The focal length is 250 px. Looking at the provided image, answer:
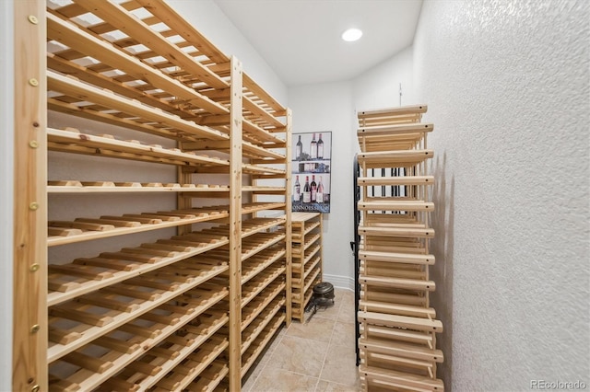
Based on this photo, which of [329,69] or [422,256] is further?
[329,69]

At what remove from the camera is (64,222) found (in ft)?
3.26

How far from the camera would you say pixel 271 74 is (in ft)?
10.8

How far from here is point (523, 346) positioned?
71 centimetres

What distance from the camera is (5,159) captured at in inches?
23.5

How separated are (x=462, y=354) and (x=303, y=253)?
1728 millimetres

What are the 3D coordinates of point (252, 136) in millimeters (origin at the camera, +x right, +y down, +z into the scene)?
(-403, -559, 2361)

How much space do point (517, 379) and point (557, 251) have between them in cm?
43

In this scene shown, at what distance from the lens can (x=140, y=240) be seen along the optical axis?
1454 millimetres

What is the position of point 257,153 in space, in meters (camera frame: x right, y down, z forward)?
(-0.32, -0.37, 2.14)

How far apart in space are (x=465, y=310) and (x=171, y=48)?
1753 mm

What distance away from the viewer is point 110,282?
2.78 feet

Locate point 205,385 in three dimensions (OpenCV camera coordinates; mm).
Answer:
(-509, 1074, 1424)

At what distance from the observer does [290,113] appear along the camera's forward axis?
251 cm

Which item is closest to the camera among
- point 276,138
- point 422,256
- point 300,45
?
point 422,256

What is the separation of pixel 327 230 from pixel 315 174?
2.77 feet

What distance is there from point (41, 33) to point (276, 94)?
2946mm

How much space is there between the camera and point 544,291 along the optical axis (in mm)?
621

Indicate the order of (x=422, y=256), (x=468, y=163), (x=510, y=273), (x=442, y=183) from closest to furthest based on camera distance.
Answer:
1. (x=510, y=273)
2. (x=468, y=163)
3. (x=422, y=256)
4. (x=442, y=183)

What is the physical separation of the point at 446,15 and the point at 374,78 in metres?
1.89

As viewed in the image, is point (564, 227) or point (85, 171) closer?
point (564, 227)

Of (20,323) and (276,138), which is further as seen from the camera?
(276,138)

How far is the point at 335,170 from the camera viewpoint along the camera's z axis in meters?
3.64
